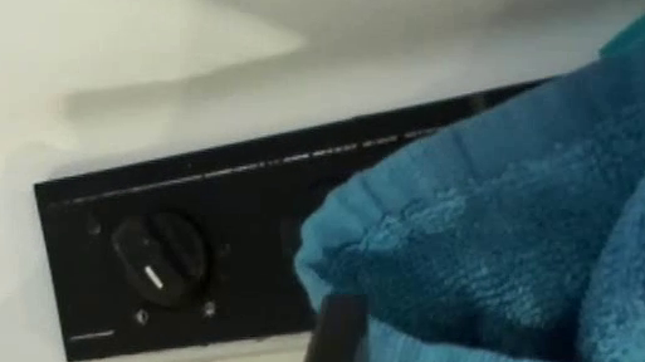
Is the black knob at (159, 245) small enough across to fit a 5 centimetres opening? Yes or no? Yes.
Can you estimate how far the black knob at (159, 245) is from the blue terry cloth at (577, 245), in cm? 10.9
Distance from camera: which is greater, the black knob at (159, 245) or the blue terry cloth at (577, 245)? black knob
